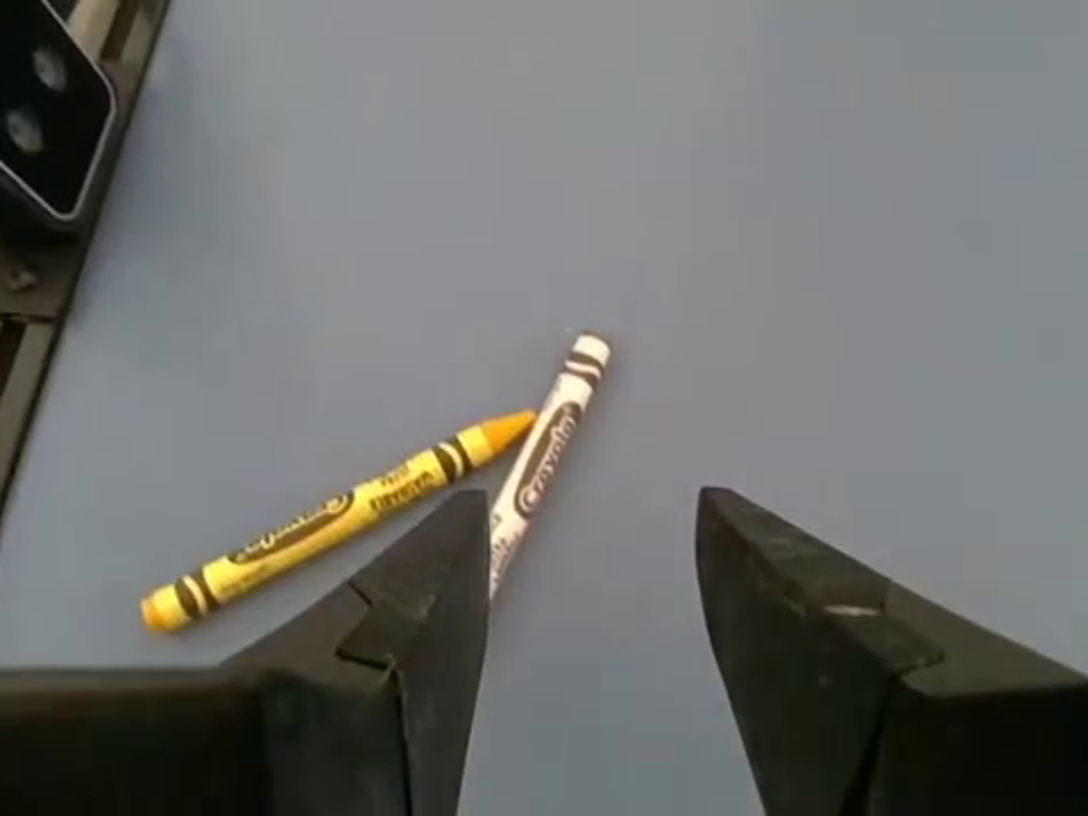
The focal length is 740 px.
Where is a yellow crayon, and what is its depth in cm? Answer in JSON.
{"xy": [189, 599], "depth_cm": 15.2}
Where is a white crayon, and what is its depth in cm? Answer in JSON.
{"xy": [561, 415], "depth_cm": 16.7}
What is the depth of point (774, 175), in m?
0.20
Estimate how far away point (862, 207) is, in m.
0.20
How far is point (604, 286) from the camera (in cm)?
18.8
